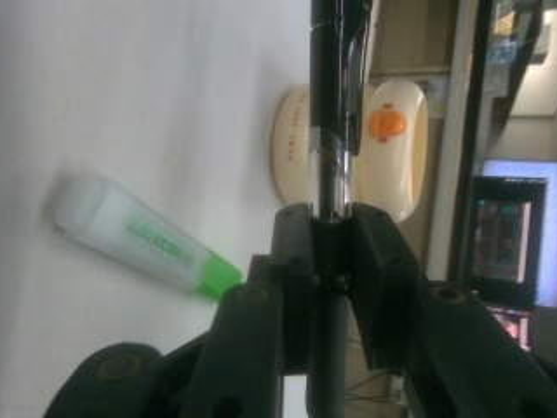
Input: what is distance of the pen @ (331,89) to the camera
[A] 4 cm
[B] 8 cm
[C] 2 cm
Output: [B] 8 cm
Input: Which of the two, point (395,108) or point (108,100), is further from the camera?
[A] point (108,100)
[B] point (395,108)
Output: [B] point (395,108)
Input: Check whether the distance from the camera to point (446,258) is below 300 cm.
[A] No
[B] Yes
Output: [B] Yes
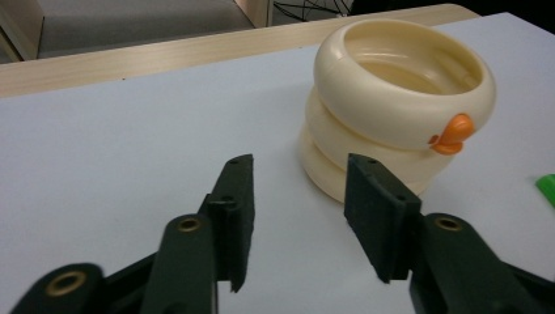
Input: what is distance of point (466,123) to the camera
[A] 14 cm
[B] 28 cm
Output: [A] 14 cm
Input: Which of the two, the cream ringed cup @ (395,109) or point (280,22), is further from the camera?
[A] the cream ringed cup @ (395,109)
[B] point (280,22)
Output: [B] point (280,22)
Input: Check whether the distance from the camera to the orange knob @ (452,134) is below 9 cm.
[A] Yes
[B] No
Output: [B] No
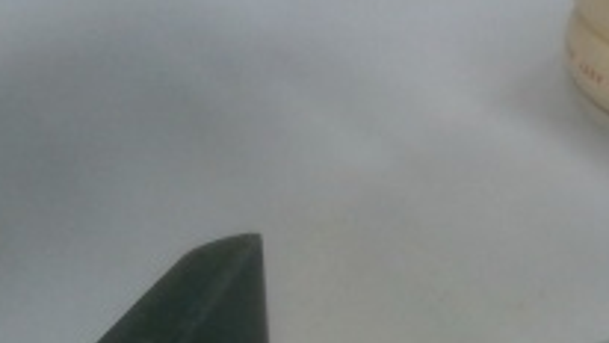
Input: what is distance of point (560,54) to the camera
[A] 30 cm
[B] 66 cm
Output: [A] 30 cm
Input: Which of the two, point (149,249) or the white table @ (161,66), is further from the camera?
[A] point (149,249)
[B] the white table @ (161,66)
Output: [B] the white table @ (161,66)
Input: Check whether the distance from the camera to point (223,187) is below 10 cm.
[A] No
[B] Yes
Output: [A] No
